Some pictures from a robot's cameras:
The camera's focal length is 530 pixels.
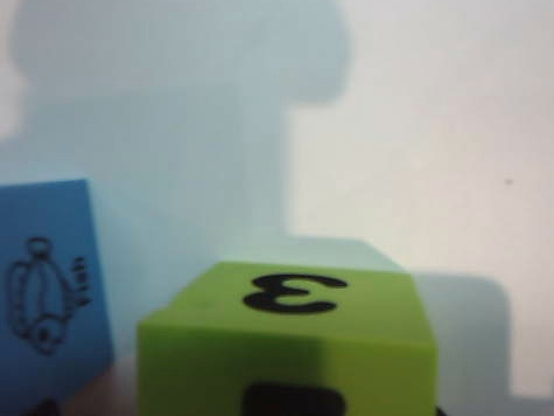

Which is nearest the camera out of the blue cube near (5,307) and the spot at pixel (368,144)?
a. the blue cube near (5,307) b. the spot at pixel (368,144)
a.
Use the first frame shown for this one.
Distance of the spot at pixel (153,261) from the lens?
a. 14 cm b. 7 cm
a.
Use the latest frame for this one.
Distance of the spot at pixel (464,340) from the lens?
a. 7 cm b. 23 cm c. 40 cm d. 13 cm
d.
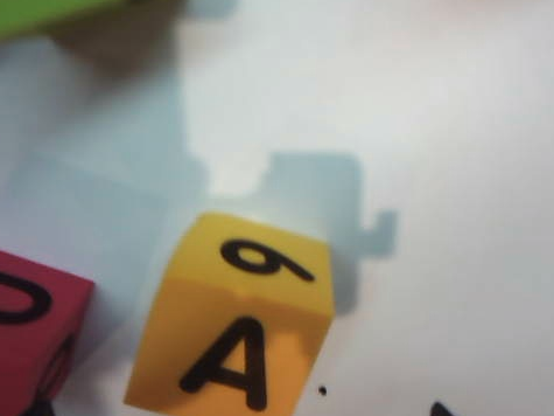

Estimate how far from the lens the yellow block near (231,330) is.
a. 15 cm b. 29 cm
a.
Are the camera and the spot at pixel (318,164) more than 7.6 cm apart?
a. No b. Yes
b.
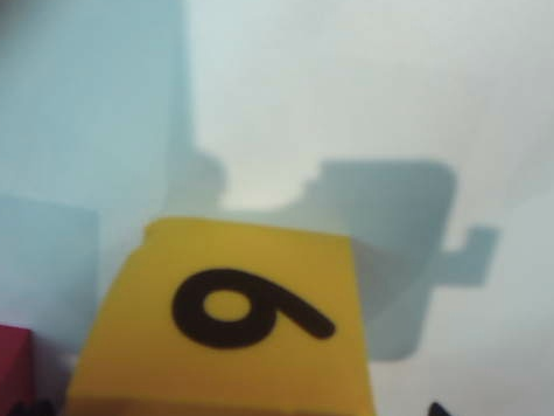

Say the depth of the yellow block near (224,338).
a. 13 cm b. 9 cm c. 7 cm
b.
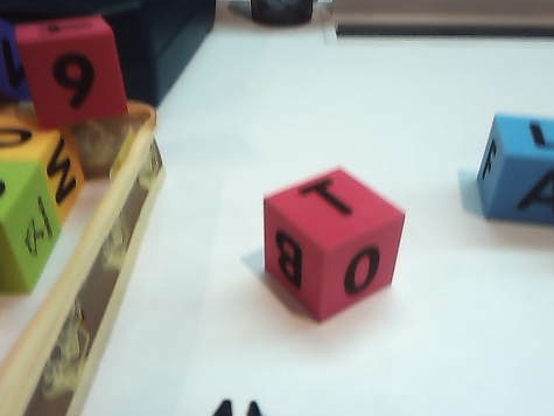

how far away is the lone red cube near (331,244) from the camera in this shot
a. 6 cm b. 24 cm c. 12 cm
b.
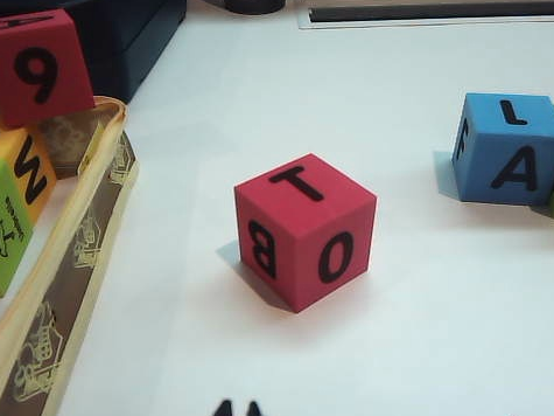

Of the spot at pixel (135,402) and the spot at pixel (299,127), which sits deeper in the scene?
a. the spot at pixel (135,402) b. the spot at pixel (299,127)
b.
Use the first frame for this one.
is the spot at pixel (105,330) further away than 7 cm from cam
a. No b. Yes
b.
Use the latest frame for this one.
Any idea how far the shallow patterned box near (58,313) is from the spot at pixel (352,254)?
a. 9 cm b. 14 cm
b.
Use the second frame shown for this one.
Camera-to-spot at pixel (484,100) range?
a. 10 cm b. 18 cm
b.
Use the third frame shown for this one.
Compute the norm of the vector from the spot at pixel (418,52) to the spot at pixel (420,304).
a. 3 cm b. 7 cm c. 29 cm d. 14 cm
b.
